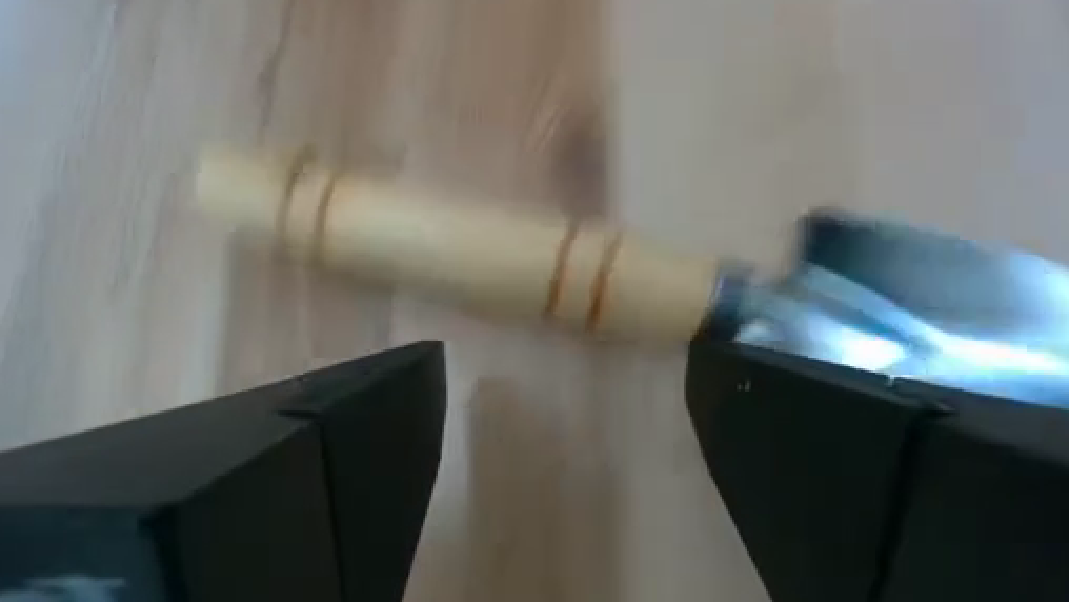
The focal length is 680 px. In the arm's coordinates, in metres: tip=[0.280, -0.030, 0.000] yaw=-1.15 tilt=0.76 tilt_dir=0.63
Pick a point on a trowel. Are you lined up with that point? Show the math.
Trowel: pixel (676, 287)
Going straight down, the gripper lands at: (580, 388)
Error right in the image ≈ 0.018 m
Error up in the image ≈ 0.015 m
Image right, in the arm's axes = (cos(yaw), sin(yaw)) = (cos(-1.15), sin(-1.15)) = (0.408, -0.913)
Image up, in the arm's axes = (-sin(yaw), cos(yaw)) = (0.913, 0.408)
Move = error right × image right + error up × image up = 0.018 × (0.408, -0.913) + 0.015 × (0.913, 0.408) = (0.021, -0.010) m
Goal = tip + move = (0.280, -0.030) + (0.021, -0.010) = (0.301, -0.040) m
Distance to move = √(0.021² + (-0.010)²) = 0.023 m
Lined up (within 0.02 m)? 0.023 ≥ 0.02, so no
